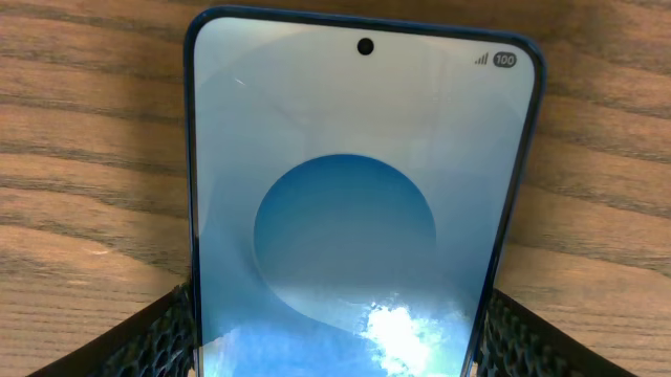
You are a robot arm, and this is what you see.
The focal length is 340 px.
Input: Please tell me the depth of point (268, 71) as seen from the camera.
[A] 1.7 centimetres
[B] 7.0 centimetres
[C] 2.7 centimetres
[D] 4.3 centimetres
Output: B
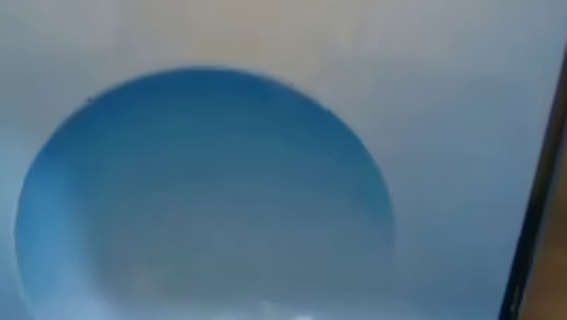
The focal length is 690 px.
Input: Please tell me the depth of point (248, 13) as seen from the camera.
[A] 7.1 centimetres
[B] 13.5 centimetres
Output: A
